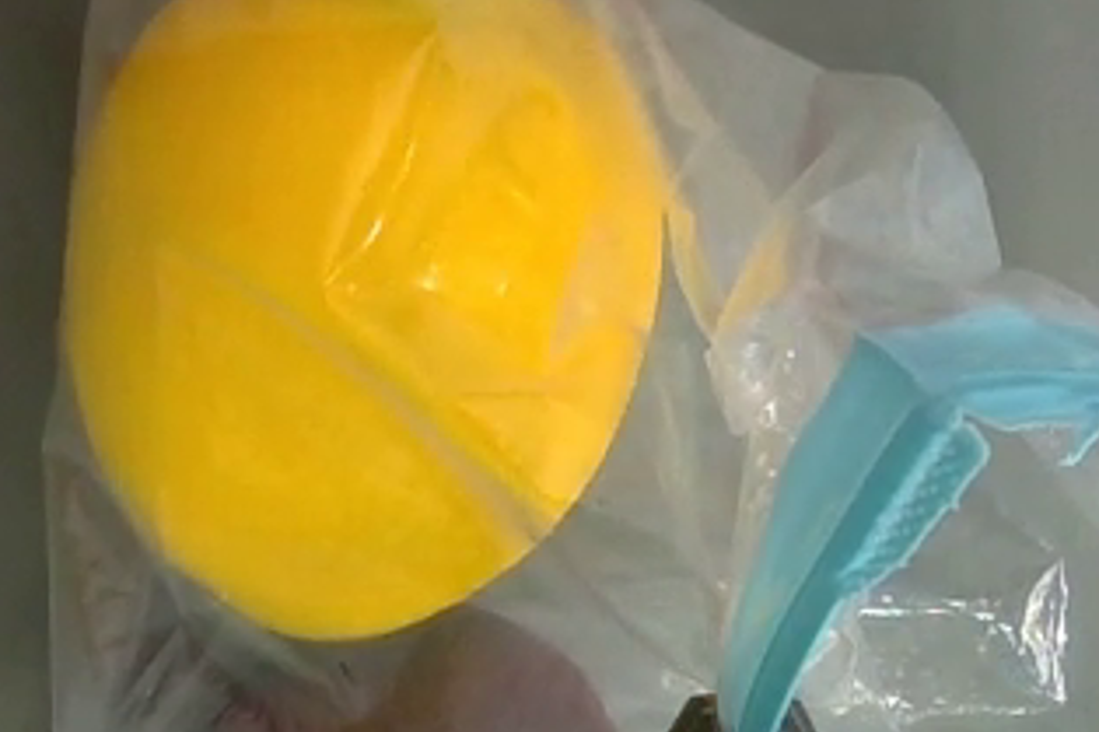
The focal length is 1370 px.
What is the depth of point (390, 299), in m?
0.151
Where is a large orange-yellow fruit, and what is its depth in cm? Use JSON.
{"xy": [362, 285], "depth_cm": 14.9}
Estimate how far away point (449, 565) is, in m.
0.172
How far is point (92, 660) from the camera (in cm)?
19.5
